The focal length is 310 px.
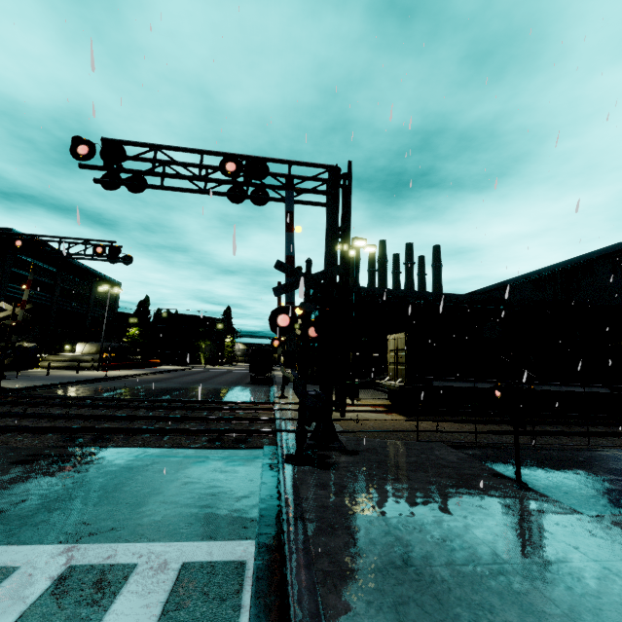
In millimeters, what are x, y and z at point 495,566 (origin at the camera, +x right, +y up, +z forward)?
(2346, -3240, 3960)

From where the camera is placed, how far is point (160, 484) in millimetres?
6579

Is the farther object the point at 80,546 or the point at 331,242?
the point at 331,242

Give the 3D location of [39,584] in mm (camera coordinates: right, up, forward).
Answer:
(-3177, -3202, 3639)

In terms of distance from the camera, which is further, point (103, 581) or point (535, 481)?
point (535, 481)

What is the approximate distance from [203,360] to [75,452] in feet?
229

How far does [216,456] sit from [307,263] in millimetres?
5860

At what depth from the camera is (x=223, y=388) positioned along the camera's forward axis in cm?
2627

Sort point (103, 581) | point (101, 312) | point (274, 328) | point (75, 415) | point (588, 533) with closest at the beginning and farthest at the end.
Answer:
point (103, 581)
point (588, 533)
point (274, 328)
point (75, 415)
point (101, 312)

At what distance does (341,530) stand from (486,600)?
1907 mm

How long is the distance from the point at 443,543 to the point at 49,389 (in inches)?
989

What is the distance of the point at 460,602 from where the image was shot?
3324mm

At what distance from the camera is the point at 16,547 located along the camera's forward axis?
429cm

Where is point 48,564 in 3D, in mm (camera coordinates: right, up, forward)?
(-3371, -3249, 3990)

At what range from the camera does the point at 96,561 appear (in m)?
4.09

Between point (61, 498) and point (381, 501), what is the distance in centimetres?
586

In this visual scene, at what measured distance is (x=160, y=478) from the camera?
22.6 ft

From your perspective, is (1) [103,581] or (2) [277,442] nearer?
(1) [103,581]

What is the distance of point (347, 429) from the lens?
1143cm

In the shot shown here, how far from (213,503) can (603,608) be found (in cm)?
556

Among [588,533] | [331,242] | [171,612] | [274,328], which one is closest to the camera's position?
[171,612]

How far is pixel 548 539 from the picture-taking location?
4634mm

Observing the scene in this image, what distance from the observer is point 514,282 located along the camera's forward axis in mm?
45332
